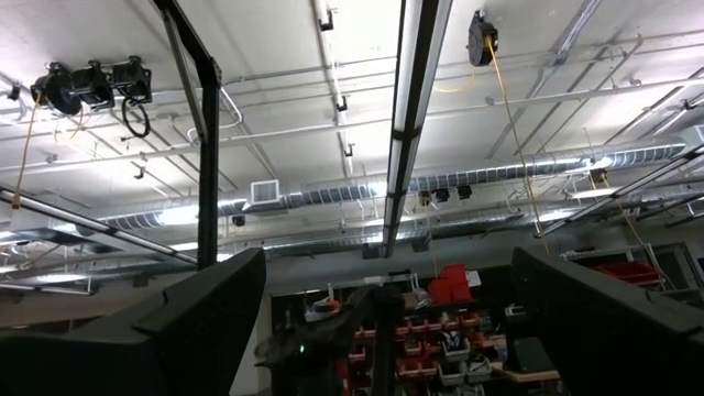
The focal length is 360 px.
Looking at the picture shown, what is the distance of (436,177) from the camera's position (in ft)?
12.795

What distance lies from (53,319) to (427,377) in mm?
5416

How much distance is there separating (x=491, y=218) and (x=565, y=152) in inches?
52.17

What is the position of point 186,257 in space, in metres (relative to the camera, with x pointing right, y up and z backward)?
(-2.124, -0.701, -4.441)

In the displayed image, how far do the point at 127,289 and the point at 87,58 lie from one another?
4.036 meters

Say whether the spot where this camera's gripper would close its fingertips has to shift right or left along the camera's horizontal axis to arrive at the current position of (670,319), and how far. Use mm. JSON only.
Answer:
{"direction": "right", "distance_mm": 44}

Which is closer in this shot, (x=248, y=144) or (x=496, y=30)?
(x=496, y=30)

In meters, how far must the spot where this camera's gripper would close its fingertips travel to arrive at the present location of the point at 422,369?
2.549

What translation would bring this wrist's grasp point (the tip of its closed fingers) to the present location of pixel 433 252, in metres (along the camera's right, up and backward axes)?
(1.182, -0.726, -5.156)

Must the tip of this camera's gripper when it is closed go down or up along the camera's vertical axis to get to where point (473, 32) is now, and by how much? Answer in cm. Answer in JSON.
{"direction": "up", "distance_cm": 113.4}

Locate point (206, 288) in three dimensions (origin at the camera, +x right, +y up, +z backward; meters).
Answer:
(-0.031, -0.018, -0.075)

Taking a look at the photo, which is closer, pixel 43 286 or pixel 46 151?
pixel 46 151

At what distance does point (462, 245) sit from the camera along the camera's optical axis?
209.71 inches

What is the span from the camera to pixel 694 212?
5064 millimetres

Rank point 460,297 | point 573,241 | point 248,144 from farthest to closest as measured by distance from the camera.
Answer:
point 573,241
point 248,144
point 460,297

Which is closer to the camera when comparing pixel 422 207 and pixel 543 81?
pixel 543 81

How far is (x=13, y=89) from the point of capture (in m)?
2.316

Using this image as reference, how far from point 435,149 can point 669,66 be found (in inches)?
78.99

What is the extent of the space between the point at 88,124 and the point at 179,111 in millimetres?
707

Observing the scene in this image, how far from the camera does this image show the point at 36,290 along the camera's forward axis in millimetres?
5002

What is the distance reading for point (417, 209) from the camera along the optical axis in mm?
4809

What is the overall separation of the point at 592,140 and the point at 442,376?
317.6cm

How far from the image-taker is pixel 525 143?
12.403 ft

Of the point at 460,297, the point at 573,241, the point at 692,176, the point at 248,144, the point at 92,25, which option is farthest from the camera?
the point at 573,241

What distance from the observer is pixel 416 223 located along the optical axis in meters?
4.933

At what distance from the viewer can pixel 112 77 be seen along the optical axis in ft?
7.347

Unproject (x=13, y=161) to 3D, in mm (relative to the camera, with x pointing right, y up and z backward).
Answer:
(-2889, 353, -2960)
